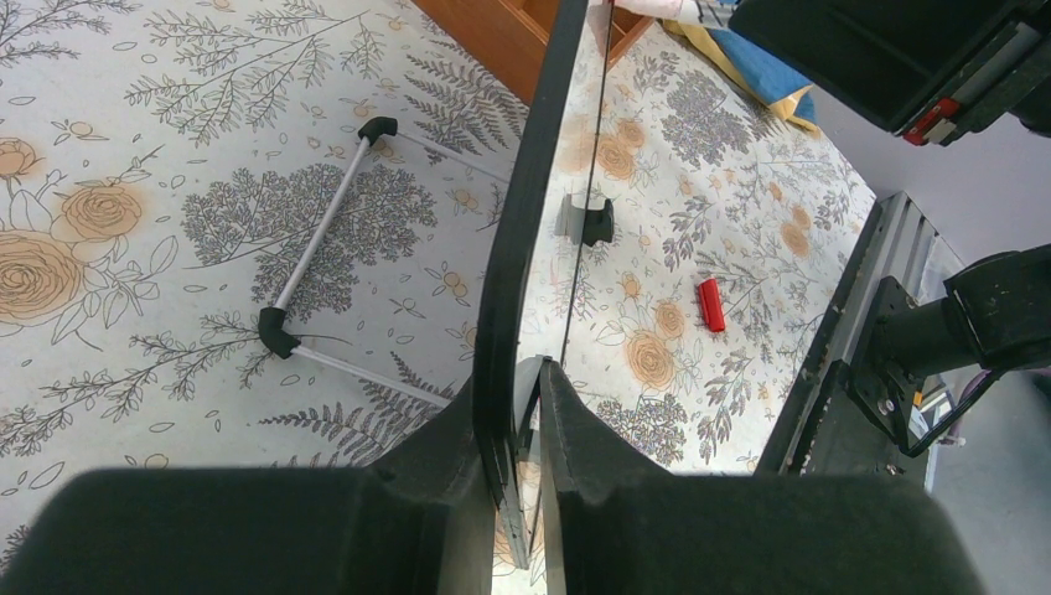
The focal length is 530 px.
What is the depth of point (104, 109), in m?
0.249
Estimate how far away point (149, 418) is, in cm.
21.0
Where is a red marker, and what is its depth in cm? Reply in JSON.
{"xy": [705, 290], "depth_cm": 40.6}
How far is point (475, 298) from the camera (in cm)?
30.8
